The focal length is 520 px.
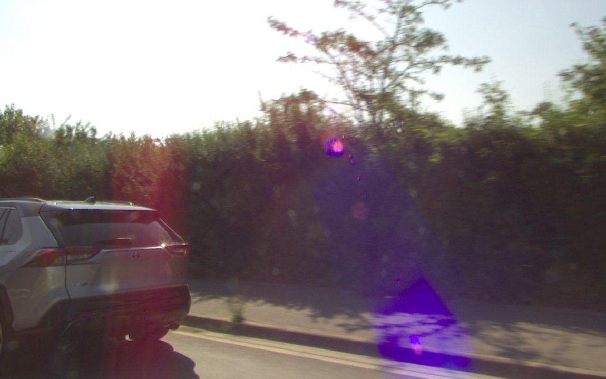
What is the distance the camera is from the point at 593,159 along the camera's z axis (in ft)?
21.8

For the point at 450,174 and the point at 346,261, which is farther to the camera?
the point at 346,261

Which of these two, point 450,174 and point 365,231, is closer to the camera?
point 450,174

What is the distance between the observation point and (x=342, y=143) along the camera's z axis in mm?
9798

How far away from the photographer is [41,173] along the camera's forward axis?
15.2 metres

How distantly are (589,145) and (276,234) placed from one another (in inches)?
232

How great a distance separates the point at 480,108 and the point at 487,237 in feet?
6.55

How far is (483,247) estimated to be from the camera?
7.97 metres

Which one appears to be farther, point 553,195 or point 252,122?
point 252,122

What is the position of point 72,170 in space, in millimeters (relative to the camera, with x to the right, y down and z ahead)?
(-6167, -474, 15004)

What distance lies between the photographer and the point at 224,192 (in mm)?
11314

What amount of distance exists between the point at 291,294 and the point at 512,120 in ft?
15.2

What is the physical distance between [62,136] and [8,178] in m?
2.20

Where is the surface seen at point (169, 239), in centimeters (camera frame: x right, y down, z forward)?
(-138, 51, 566)

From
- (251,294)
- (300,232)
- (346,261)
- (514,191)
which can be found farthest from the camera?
(300,232)

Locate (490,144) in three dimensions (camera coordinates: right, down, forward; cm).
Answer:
(297, -69, 792)

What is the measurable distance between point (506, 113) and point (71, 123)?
18.0m

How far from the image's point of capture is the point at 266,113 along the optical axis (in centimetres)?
1064

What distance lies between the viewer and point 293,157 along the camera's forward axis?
9868 millimetres

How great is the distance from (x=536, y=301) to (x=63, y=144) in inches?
635

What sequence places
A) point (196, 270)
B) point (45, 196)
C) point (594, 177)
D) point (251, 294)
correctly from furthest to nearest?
point (45, 196) → point (251, 294) → point (594, 177) → point (196, 270)

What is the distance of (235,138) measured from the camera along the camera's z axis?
11115 mm

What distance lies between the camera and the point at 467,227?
792cm
